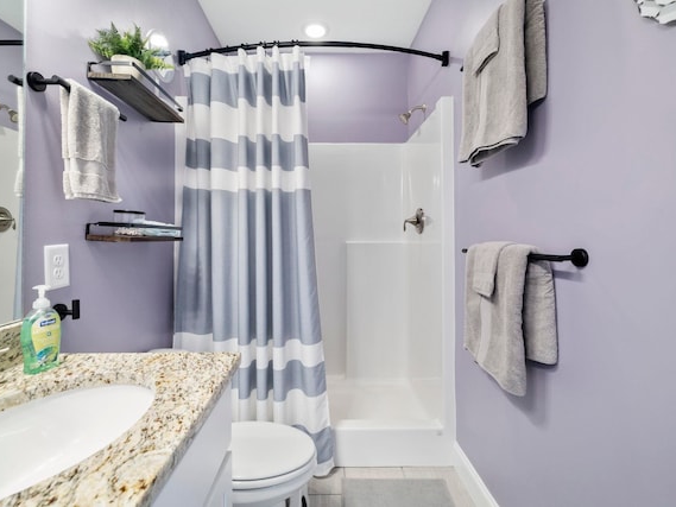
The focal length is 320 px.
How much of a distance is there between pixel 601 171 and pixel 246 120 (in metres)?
1.33

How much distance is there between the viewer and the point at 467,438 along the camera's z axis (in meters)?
1.50

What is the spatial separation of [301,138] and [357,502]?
1651 mm

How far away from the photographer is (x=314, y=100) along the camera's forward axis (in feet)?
7.98

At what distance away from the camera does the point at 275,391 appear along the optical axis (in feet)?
4.92

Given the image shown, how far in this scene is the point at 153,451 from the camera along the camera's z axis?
45cm

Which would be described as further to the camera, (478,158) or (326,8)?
(326,8)

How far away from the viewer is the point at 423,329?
1.97 meters

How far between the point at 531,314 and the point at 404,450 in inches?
42.1

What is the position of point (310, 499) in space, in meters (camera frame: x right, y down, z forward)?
(-0.13, 1.10, 1.44)

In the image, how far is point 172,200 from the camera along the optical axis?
1.53 m

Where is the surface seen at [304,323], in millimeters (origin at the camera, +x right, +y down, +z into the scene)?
(-158, 325, 1497)

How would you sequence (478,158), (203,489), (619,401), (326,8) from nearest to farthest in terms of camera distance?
(203,489)
(619,401)
(478,158)
(326,8)

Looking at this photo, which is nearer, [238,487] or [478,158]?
[238,487]

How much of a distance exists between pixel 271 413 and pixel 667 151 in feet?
5.37

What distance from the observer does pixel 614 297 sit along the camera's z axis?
0.75m

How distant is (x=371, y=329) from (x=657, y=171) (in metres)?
1.86

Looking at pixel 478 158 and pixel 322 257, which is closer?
pixel 478 158

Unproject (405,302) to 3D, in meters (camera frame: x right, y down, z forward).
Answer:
(0.48, 0.35, 2.32)

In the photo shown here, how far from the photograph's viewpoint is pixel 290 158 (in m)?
1.52

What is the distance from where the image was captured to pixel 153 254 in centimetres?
139

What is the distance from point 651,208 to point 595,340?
33cm

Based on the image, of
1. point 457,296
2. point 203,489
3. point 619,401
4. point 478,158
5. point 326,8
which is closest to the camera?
point 203,489
